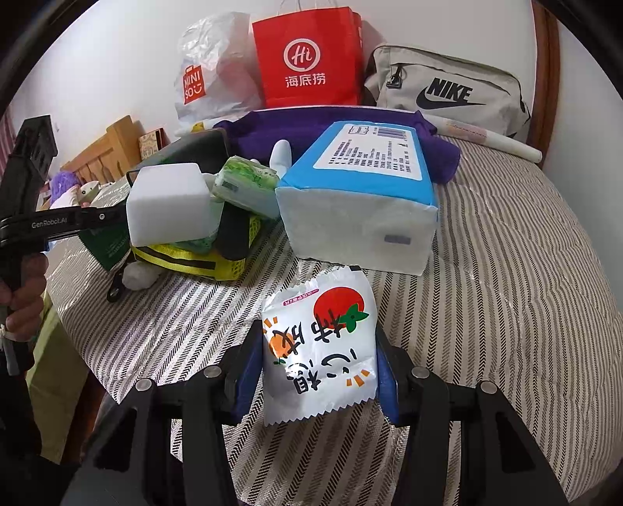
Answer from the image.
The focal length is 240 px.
Q1. Estimate the true distance between the green tissue pack located at <247, 185> and pixel <321, 317>. I need it in m. Round it. If it isn't there, say "NOT_FOUND".
A1. 0.10

Q2. How far does the camera sit from the white foam block? I need it in m. Round it. If it isn't there, say "NOT_FOUND".
A2. 0.11

Q3. Where along the depth axis is pixel <454, 274>, counting from the camera? I need it in m. Round it.
A3. 0.15

Q4. quick check: pixel <222, 418> or the white snack packet closer to cam? If it isn't there, say "NOT_FOUND".
A4. pixel <222, 418>

Q5. How far away from the viewer does pixel <360, 367> sit? I need it in m. Round it.
A5. 0.09

